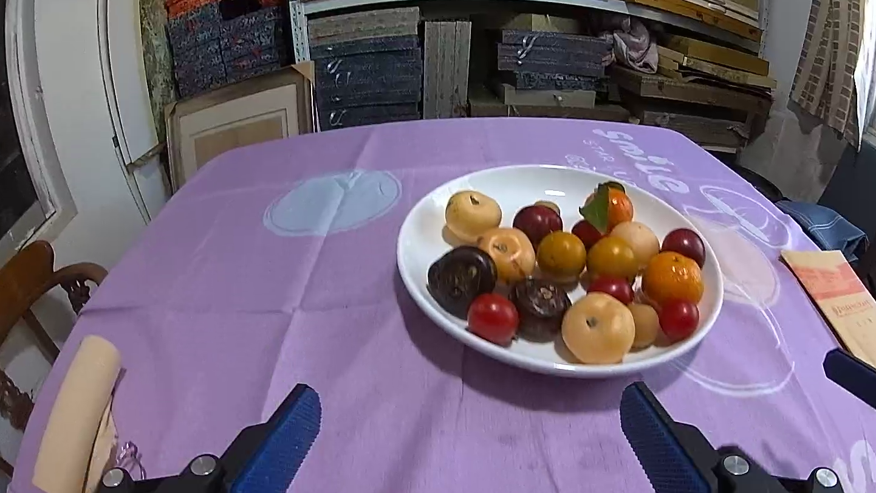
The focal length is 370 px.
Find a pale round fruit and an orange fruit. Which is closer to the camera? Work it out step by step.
Pale round fruit: at (599, 326), depth: about 20.4 cm
Orange fruit: at (670, 276), depth: about 22.9 cm
Depths: 20.4 < 22.9
Answer: pale round fruit
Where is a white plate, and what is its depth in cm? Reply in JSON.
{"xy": [515, 185], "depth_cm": 36.7}
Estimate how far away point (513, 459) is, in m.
0.184
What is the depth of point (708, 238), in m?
0.348
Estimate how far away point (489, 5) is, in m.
1.114
